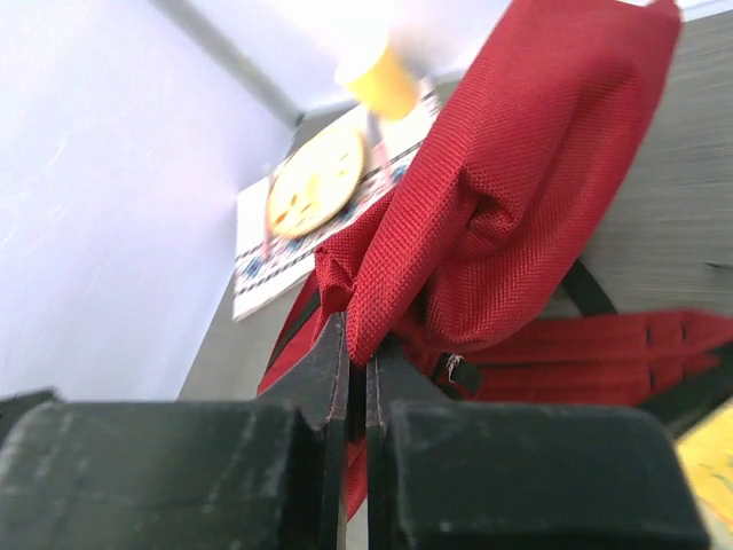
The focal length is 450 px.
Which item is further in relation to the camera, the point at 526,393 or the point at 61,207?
the point at 61,207

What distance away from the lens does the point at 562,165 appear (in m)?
0.147

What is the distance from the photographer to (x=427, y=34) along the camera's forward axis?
2.018 feet

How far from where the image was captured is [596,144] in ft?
0.475

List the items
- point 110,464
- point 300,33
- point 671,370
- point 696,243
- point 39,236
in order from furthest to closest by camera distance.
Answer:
point 300,33
point 39,236
point 696,243
point 671,370
point 110,464

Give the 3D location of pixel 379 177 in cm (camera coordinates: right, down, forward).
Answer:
(1.6, -13.9, 63.9)

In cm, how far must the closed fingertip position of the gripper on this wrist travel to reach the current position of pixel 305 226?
53.8

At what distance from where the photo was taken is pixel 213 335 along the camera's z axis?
722mm

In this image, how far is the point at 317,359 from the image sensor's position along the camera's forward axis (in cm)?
10.5

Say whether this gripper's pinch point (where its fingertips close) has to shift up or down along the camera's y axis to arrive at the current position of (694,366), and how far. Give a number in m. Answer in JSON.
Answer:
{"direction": "down", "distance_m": 0.045}

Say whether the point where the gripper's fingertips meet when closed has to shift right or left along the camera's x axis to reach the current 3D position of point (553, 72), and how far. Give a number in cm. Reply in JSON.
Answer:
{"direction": "right", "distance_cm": 6.1}

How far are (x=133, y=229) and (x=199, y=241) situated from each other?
0.372 ft

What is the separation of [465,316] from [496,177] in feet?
0.152

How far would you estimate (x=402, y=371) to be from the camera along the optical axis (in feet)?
0.316

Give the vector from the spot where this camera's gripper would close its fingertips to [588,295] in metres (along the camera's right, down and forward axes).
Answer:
(0.193, 0.000, 0.236)

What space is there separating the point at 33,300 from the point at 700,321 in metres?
0.770

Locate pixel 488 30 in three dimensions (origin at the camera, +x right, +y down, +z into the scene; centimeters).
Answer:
(15.5, -31.4, 57.3)

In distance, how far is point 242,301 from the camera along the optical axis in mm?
706

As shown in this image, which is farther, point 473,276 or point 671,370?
point 671,370

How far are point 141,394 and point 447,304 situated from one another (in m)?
0.740

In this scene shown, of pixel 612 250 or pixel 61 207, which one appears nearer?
pixel 612 250

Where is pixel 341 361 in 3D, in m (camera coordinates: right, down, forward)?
(-0.006, 0.020, 0.106)

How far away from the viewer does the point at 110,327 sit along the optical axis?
69.6cm

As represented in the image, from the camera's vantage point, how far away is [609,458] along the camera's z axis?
0.032 metres

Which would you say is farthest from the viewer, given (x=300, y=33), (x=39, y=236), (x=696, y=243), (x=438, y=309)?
(x=300, y=33)

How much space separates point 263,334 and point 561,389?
0.421 meters

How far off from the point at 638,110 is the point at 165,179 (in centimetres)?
74.2
